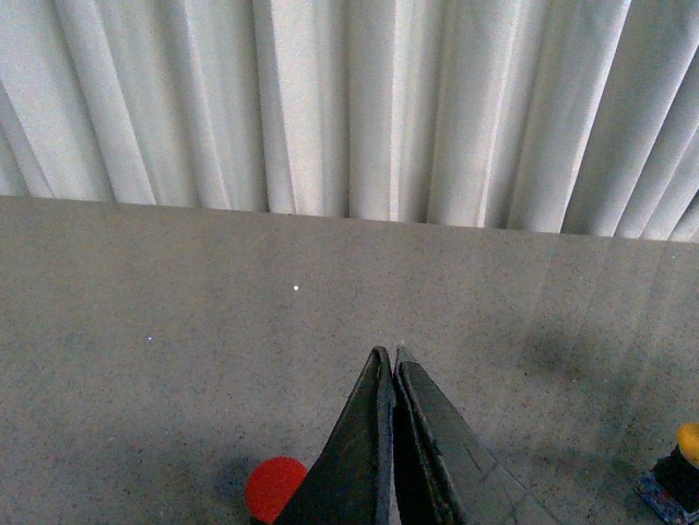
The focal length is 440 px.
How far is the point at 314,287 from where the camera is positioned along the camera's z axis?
1.818ft

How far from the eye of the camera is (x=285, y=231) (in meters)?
0.687

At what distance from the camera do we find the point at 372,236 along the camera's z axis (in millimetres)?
677

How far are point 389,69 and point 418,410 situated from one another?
0.573 m

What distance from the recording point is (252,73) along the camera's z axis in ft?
1.976

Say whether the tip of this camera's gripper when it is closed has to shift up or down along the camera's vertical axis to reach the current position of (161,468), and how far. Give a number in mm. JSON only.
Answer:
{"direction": "down", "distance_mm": 135}

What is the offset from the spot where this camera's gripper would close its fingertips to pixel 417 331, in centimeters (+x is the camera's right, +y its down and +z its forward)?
(6.7, 4.8, 38.0)

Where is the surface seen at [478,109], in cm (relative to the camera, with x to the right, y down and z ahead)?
(17.7, -21.6, 59.2)

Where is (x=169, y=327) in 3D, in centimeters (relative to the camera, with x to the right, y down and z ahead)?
(-20.0, 6.5, 48.4)

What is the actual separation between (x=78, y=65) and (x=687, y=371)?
0.831 meters

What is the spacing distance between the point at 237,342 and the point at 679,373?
45.1cm

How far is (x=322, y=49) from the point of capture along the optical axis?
0.584m

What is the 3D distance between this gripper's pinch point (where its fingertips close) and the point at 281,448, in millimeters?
288

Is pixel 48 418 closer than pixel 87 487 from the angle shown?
No

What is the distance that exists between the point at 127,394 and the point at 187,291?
168 millimetres

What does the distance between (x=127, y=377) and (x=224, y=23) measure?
456 millimetres

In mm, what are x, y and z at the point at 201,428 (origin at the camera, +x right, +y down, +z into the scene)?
(-126, 136, 371)

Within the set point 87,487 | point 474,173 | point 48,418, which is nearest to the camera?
point 87,487

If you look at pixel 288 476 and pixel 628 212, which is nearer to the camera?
pixel 288 476

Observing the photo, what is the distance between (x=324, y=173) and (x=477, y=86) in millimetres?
257

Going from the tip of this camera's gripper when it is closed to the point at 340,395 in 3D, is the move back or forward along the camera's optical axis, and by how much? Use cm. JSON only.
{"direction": "forward", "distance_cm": 30.1}

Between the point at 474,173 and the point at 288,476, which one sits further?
the point at 474,173

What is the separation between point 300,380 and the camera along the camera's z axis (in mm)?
418

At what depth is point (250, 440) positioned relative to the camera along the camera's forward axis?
360 mm

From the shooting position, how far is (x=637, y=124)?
22.52 inches

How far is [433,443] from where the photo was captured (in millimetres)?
69

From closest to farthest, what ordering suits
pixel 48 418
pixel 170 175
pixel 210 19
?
pixel 48 418, pixel 210 19, pixel 170 175
